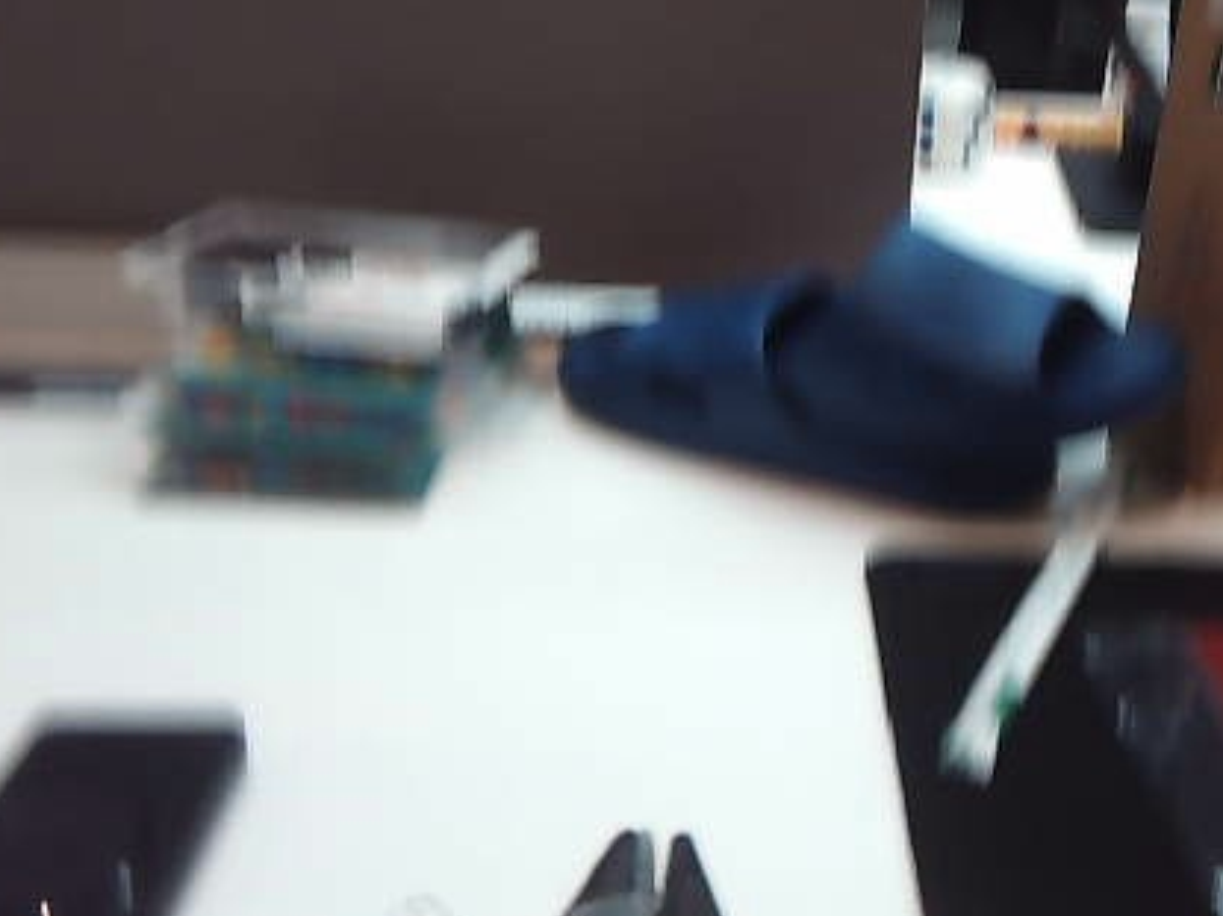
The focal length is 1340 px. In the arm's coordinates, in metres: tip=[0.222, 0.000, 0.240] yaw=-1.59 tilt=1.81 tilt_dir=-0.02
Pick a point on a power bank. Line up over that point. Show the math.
Power bank: pixel (33, 876)
Spot straight below the gripper: below the image
Offset right in the image ≈ -0.196 m
Offset up in the image ≈ 0.229 m
Image right, in the arm's axes = (cos(yaw), sin(yaw)) = (cos(-1.59), sin(-1.59)) = (-0.019, -1.000)
Image up, in the arm's axes = (-sin(yaw), cos(yaw)) = (1.000, -0.019)
Move = offset right × image right + offset up × image up = -0.196 × (-0.019, -1.000) + 0.229 × (1.000, -0.019) = (0.233, 0.192) m
New position = tip + move = (0.222, 0.000) + (0.233, 0.192) = (0.455, 0.192) m
Distance to move = √(0.233² + 0.192²) = 0.302 m
Lined up before the move (within 0.02 m)? 0.302 ≥ 0.02, so no
